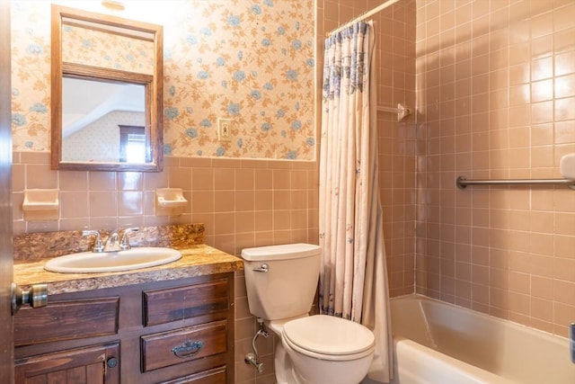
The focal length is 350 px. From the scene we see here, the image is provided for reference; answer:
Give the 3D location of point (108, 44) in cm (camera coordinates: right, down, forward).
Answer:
(-78, -64, 154)

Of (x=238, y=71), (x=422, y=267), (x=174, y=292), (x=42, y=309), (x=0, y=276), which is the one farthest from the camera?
(x=422, y=267)

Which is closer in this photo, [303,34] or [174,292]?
[174,292]

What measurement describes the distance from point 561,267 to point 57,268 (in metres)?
2.21

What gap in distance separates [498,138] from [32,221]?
2.33 m

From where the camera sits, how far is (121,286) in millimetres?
1167

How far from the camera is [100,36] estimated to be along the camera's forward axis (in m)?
1.52

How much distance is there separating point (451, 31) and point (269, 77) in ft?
4.15

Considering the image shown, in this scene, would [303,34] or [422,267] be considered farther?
[422,267]

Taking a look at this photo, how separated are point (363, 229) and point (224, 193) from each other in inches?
28.5

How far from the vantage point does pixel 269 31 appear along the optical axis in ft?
6.42

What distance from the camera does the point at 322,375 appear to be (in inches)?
55.1

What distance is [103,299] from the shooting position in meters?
1.15

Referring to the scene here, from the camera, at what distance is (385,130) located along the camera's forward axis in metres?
2.38

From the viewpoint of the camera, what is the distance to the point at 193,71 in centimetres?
173

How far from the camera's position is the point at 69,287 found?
1.08m

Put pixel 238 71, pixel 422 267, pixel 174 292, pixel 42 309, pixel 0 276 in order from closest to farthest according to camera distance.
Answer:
pixel 0 276, pixel 42 309, pixel 174 292, pixel 238 71, pixel 422 267

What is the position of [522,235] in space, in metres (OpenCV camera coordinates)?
(1.27, 0.23, 1.92)

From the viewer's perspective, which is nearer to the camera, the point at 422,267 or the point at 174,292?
the point at 174,292

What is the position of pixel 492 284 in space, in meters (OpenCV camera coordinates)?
(1.19, 0.54, 2.05)

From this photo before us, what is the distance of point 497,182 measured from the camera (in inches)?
77.6

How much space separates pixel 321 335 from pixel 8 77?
144 cm

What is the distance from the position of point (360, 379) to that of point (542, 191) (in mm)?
1331
